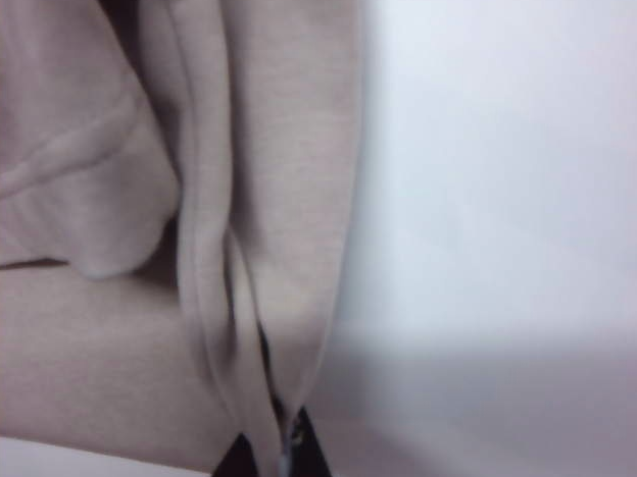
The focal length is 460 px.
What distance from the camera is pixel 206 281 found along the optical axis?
113 millimetres

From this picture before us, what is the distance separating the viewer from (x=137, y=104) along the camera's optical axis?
11.8 centimetres

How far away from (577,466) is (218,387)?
83mm

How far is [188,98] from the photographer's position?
0.370ft

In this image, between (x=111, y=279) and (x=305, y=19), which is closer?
(x=305, y=19)

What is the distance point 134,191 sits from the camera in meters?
0.122

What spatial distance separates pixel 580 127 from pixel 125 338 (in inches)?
4.88

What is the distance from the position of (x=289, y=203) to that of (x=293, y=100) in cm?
2.3

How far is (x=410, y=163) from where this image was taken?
0.338 feet

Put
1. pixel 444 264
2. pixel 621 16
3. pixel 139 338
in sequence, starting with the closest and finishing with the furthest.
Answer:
pixel 621 16
pixel 444 264
pixel 139 338

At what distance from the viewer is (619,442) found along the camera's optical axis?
0.097 m

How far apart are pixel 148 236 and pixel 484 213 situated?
3.33 inches

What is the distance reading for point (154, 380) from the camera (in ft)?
0.425

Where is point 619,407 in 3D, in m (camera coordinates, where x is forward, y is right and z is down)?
(0.096, 0.062, 0.035)

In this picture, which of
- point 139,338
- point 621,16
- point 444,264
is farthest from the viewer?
point 139,338

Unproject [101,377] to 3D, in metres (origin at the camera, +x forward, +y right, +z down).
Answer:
(0.137, -0.063, 0.041)

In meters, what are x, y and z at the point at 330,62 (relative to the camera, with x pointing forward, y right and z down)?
(0.100, 0.003, -0.038)

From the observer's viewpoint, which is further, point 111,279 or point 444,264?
point 111,279

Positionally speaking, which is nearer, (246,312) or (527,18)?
(527,18)

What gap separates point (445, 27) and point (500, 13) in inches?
0.42

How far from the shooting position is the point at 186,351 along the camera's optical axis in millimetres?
124

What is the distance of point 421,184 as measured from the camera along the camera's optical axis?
0.103m
